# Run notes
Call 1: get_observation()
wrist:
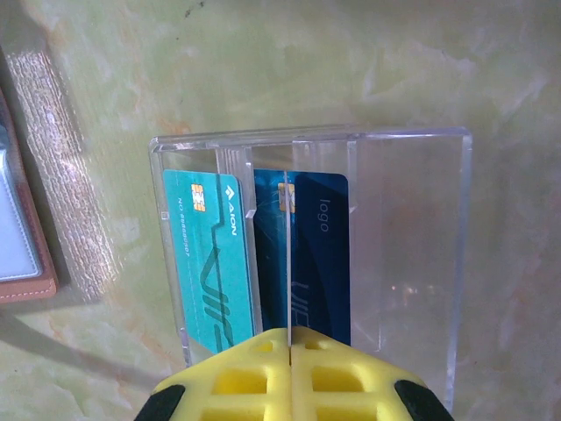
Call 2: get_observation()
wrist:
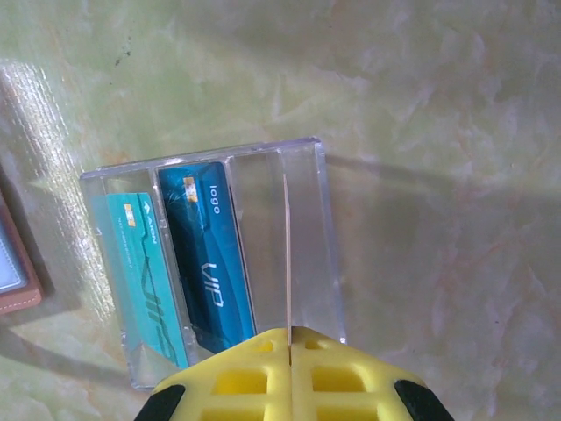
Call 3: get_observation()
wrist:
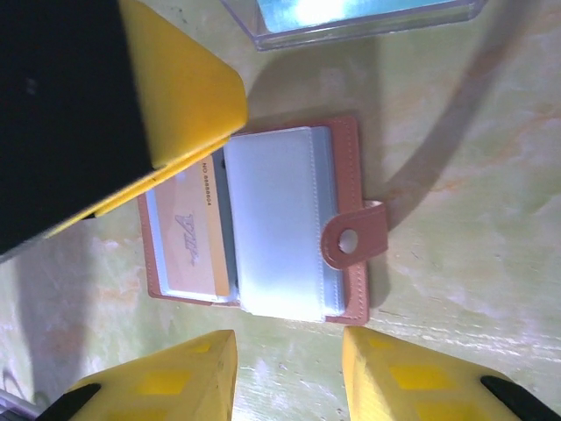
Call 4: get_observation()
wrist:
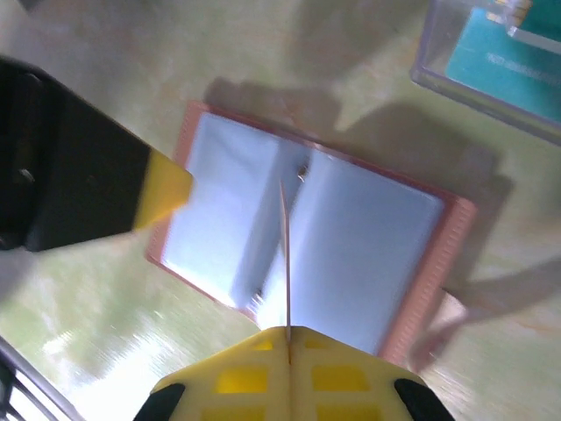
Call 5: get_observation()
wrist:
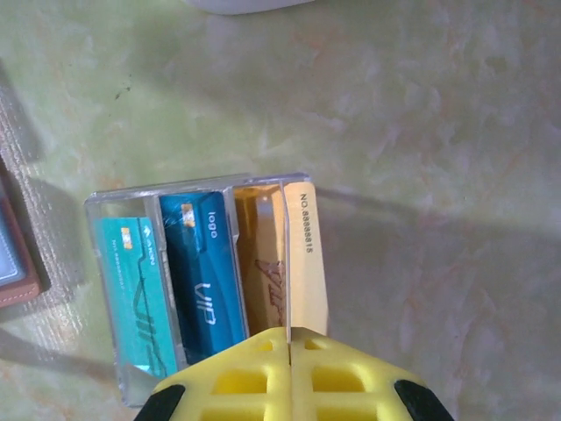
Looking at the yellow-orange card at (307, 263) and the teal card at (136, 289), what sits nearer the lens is the yellow-orange card.
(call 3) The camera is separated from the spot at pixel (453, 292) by 15.3 cm.
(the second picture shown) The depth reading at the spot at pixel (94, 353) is 20.5 cm.
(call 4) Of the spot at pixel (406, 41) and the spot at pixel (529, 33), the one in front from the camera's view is the spot at pixel (529, 33).
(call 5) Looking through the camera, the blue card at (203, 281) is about 16.2 cm away.
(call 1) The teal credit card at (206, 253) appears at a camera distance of 14.3 cm.
